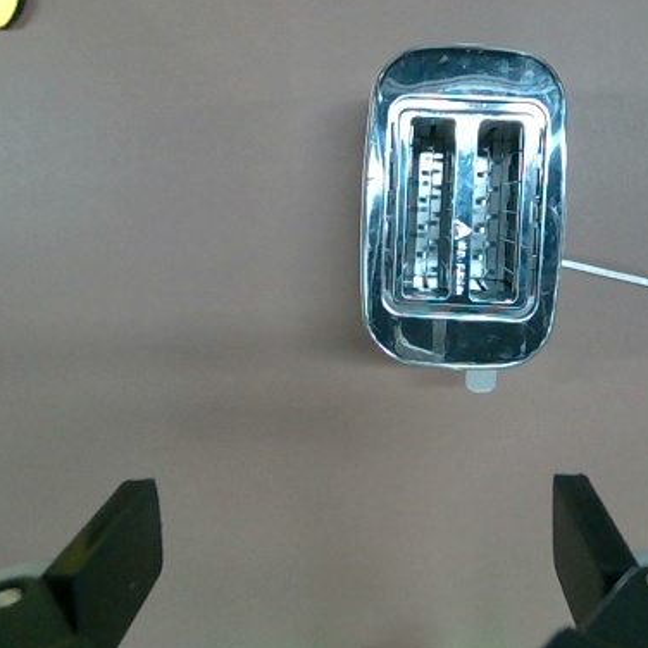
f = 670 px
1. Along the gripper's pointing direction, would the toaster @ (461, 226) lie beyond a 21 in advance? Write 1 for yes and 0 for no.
0
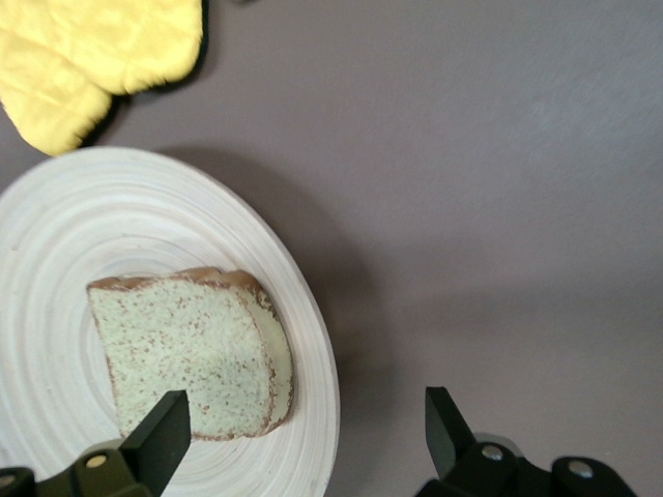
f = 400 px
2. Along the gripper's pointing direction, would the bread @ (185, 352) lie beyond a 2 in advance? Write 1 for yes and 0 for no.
1
